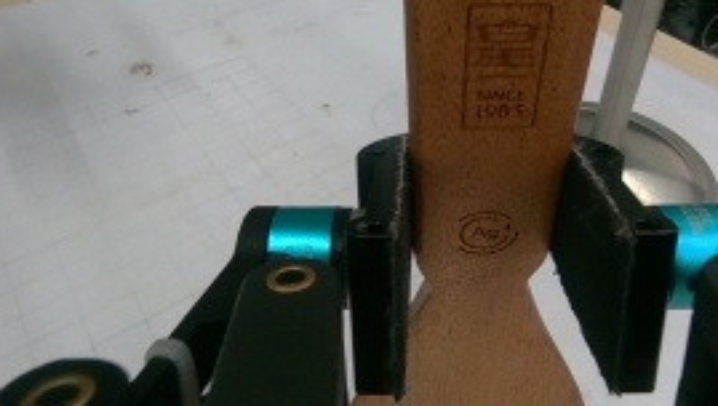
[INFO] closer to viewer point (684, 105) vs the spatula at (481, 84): the spatula at (481, 84)
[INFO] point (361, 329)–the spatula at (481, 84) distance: 0.038 m
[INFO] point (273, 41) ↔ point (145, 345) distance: 0.282 m
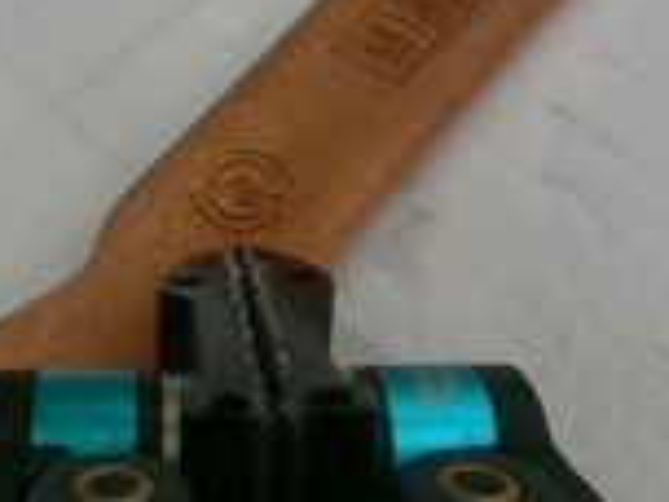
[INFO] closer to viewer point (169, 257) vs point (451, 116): point (169, 257)
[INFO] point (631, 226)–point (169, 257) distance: 0.058 m
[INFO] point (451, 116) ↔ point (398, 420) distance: 0.063 m
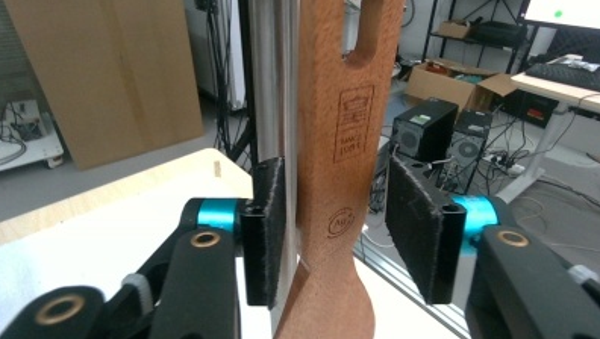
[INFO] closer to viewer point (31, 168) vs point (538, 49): point (31, 168)
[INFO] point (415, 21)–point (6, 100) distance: 3.247 m
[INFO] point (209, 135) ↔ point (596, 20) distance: 1.937 m
